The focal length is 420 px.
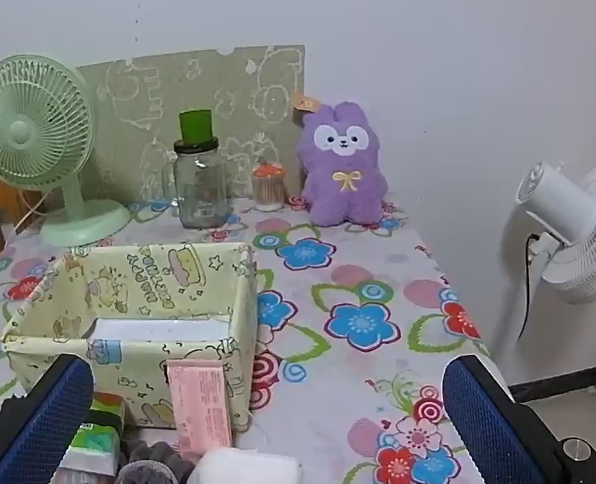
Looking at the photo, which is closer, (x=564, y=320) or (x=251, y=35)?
(x=251, y=35)

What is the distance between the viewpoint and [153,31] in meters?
0.660

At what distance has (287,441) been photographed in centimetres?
31.1

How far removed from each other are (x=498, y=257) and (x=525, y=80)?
399 millimetres

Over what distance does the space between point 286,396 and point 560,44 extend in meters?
0.854

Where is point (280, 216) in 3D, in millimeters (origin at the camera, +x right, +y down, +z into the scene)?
(-30, -44, 716)

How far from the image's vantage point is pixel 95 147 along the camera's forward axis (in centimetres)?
74.8

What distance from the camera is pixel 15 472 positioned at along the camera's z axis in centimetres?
5.9

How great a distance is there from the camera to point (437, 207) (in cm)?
83.7

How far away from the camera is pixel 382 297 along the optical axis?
1.622 feet

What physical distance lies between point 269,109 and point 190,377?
0.575m

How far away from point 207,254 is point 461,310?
29.6 centimetres

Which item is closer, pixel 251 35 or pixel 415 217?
pixel 251 35

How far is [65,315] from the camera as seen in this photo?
1.207 ft

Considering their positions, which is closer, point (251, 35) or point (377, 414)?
point (377, 414)

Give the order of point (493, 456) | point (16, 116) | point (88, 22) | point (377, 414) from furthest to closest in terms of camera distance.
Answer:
point (88, 22) > point (16, 116) > point (377, 414) > point (493, 456)

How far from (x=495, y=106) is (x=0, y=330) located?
3.010 ft

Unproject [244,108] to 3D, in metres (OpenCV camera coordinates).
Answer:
(-0.095, -0.244, 0.736)

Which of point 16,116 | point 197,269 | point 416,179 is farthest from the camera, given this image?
point 416,179

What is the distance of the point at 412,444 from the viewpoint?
0.303m

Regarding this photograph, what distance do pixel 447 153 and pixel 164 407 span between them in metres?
0.703

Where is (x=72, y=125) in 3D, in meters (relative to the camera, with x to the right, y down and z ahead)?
(-0.321, -0.167, 0.525)

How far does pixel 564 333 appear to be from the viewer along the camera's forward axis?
40.70 inches
